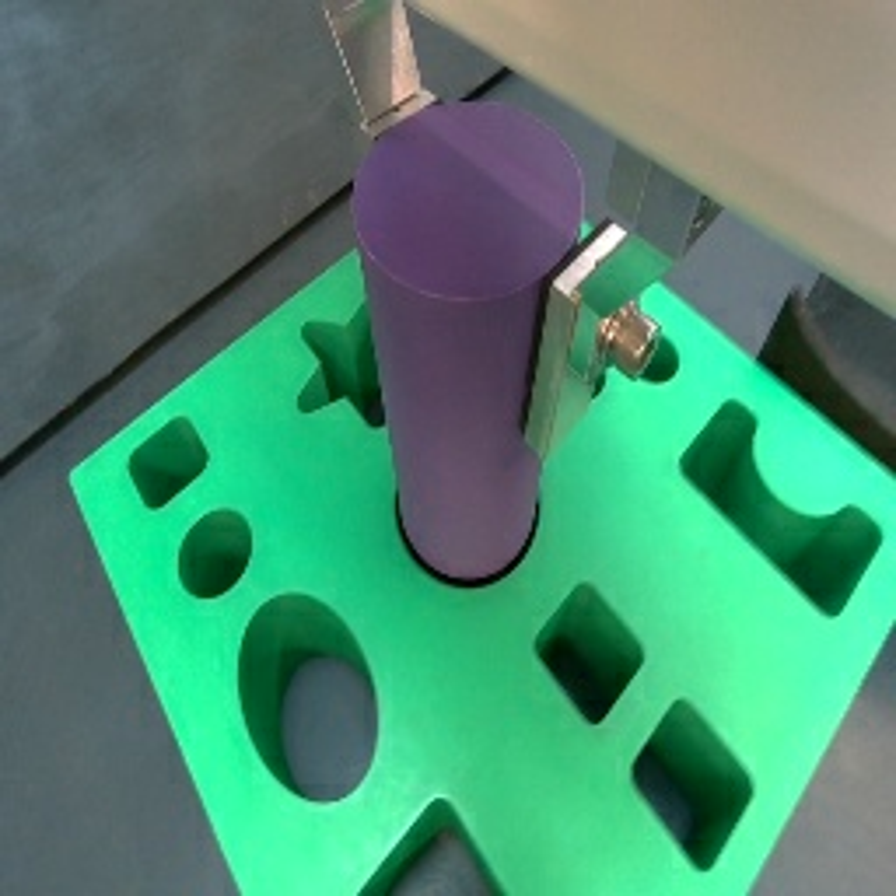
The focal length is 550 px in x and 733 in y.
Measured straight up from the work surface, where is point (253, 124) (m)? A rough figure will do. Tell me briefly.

It's 0.04 m up.

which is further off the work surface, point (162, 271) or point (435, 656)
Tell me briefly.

It's point (435, 656).

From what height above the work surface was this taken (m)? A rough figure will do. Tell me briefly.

It's 0.22 m up.

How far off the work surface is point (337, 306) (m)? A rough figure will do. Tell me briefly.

It's 0.05 m up.

